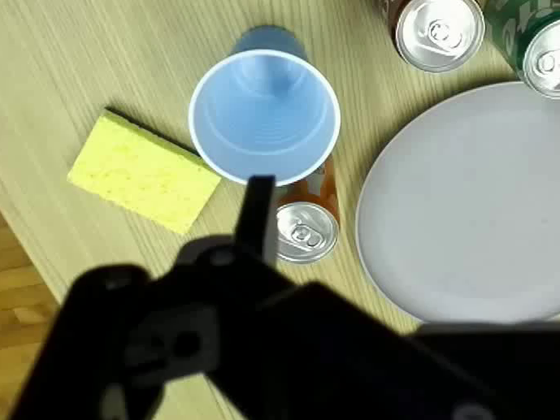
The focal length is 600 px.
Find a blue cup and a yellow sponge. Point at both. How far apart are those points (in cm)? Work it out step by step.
Blue cup: pixel (264, 118), depth: about 45.0 cm
Yellow sponge: pixel (134, 169), depth: about 48.8 cm
Offset in the image plane: about 11.8 cm
Depth offset = 48.8 - 45.0 = 3.8 cm
Total distance = sqrt(offset in the image plane^2 + depth offset^2) = sqrt(11.8^2 + 3.8^2) = 12.4 cm
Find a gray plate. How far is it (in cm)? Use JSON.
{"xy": [480, 252], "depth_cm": 55.5}
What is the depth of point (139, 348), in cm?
10.4
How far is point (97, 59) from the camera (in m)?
0.471
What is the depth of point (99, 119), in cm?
47.0
